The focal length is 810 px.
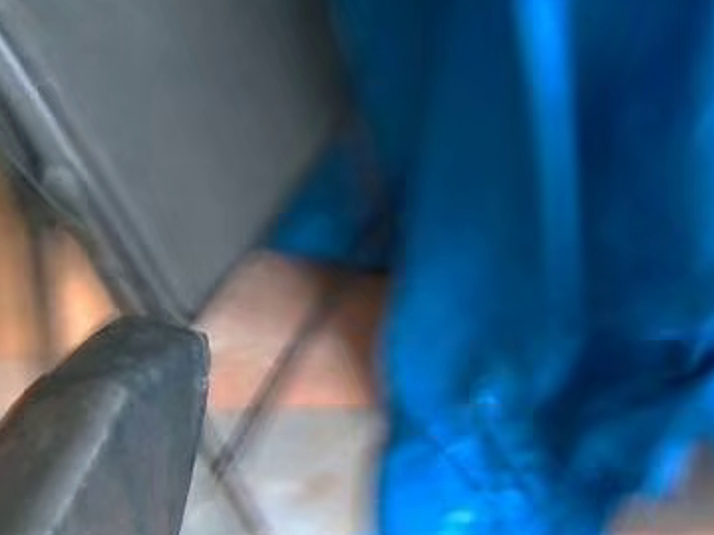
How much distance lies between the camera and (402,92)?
85.1 centimetres

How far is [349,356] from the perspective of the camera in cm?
96.8

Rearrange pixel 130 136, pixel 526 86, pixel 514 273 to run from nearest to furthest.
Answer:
1. pixel 130 136
2. pixel 526 86
3. pixel 514 273

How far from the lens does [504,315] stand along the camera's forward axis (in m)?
0.811

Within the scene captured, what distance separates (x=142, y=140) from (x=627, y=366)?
503 mm

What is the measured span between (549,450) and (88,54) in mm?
585

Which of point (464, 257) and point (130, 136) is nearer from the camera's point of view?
point (130, 136)

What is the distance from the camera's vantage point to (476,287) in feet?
2.676

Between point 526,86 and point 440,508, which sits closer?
point 526,86

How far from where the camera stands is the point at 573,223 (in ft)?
2.346

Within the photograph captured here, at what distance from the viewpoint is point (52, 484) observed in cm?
6.3

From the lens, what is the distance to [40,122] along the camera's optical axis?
19.69 inches

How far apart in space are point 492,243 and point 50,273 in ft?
1.365

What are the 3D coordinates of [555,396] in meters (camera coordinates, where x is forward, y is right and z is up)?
(0.824, 0.209, -0.135)

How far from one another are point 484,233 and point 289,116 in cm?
22.1

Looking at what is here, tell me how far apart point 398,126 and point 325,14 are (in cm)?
13.5

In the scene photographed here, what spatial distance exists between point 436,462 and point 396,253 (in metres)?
0.238

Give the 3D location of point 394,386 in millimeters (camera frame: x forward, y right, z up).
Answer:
(868, 42, -129)

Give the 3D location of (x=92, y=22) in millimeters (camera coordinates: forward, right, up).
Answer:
(531, -169, 157)

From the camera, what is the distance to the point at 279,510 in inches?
32.38

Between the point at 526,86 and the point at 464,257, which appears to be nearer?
the point at 526,86

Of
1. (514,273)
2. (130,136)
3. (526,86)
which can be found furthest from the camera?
(514,273)

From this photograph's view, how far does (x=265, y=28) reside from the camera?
764mm
